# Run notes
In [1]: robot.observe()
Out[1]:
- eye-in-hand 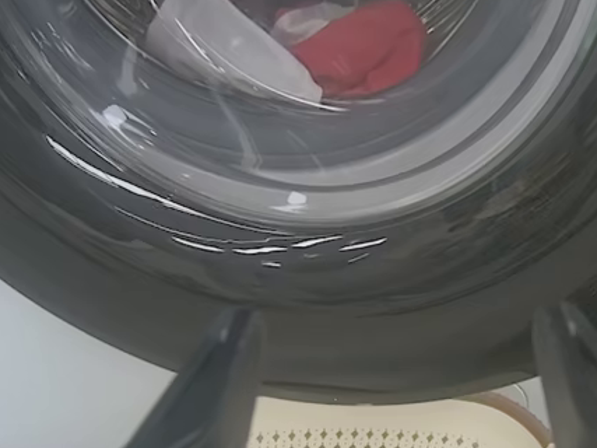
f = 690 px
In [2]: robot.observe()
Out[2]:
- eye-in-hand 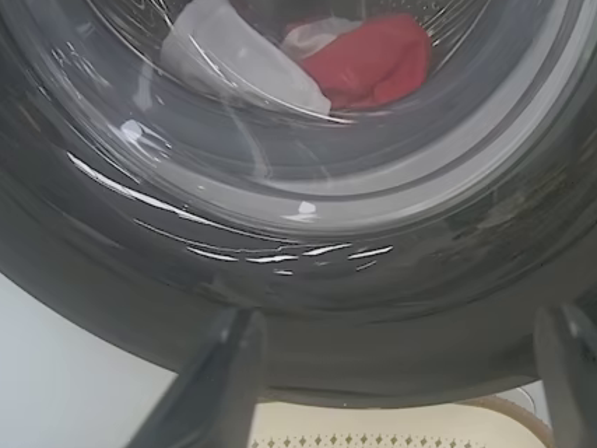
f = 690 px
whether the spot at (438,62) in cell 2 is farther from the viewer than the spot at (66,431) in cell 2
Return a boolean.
false
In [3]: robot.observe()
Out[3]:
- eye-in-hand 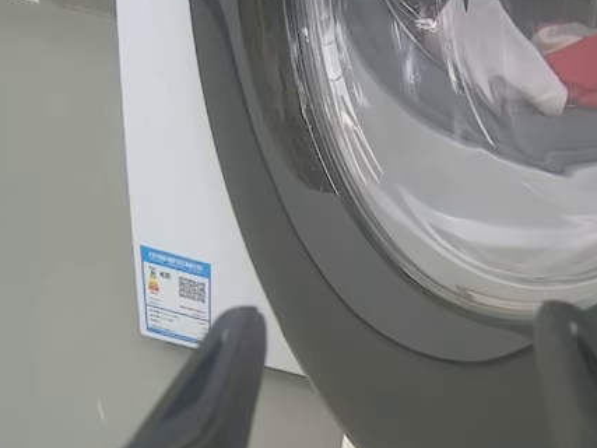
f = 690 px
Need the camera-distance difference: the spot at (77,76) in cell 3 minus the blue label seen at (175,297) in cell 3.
Around 45.3 centimetres, I think.
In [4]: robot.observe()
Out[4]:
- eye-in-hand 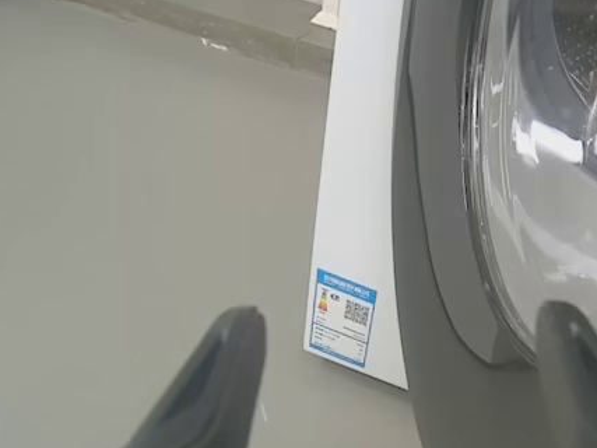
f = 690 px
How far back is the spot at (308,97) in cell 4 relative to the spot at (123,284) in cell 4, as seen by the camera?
Just about 42.2 centimetres.
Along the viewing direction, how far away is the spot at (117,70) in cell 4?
Somewhere near 130.9 centimetres.
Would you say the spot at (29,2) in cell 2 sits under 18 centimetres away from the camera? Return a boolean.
false
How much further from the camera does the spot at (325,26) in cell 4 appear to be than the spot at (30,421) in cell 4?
55.8 centimetres.
